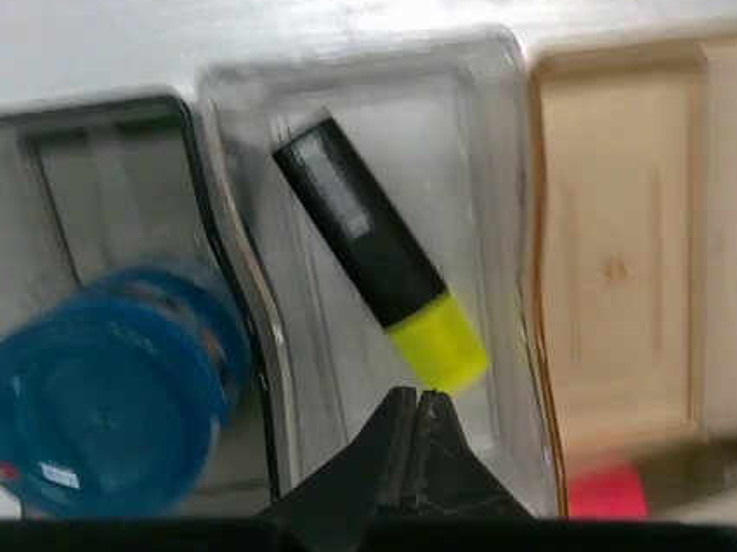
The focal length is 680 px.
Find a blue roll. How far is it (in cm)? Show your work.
Position in the image: (103, 394)
Edges: (59, 304), (182, 501)
Size in the image = √((182 − 59)² + (501 − 304)²) = 232 px
True size ≈ 6.4 cm
Distance = focal length × true size / size in the image = 680 × 6.4 / 232 = 18.8 cm
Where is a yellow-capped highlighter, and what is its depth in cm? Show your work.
Position in the image: (385, 276)
Edges: (299, 133), (466, 385)
Size in the image = √((466 − 299)² + (385 − 133)²) = 302 px
True size ≈ 10.4 cm
Distance = focal length × true size / size in the image = 680 × 10.4 / 302 = 23.4 cm
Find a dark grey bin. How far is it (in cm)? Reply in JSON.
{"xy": [0, 191], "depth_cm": 22.8}
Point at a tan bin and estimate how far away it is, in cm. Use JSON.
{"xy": [666, 235], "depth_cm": 25.4}
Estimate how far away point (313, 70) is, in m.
0.224
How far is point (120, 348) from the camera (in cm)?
17.8
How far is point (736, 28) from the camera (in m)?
0.231
